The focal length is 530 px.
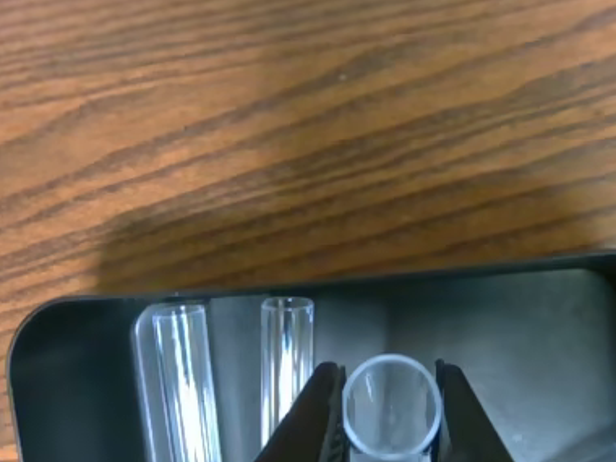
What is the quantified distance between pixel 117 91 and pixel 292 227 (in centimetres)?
8.0

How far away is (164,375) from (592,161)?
157 millimetres

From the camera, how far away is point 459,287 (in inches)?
6.47

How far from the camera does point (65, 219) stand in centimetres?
20.8

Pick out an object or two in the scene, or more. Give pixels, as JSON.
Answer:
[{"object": "clear test tube", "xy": [393, 420]}]

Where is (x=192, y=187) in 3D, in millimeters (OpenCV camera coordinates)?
(-39, -15, 192)

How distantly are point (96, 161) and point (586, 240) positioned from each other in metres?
0.17

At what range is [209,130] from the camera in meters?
0.19

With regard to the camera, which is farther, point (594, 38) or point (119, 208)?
point (119, 208)

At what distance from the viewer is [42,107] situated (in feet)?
0.68

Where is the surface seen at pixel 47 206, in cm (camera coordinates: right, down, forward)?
(-9.3, -0.9, 21.0)

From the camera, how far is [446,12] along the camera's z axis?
164 millimetres

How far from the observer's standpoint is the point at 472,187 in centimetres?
16.4

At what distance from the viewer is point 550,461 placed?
15.9 centimetres

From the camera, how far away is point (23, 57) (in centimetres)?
20.9

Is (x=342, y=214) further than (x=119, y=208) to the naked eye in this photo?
No

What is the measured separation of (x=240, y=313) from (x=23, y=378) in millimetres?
63

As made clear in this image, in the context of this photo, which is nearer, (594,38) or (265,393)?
(594,38)
